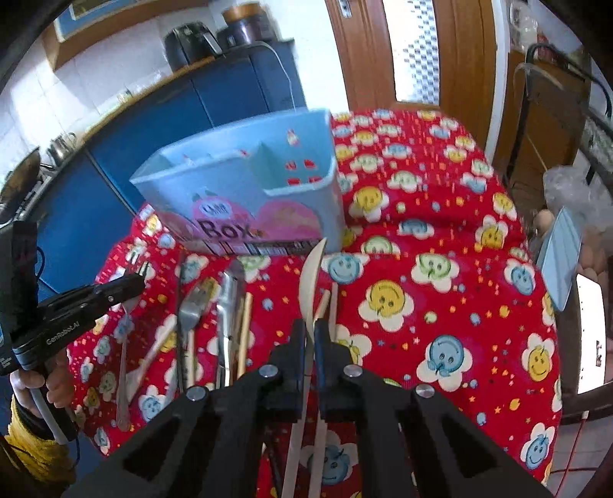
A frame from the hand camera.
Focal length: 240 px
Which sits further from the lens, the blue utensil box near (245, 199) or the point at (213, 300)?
the point at (213, 300)
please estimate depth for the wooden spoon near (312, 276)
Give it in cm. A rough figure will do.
~13 cm
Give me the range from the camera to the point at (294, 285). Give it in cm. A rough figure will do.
~19 cm
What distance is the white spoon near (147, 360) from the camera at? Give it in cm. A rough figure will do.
~18 cm
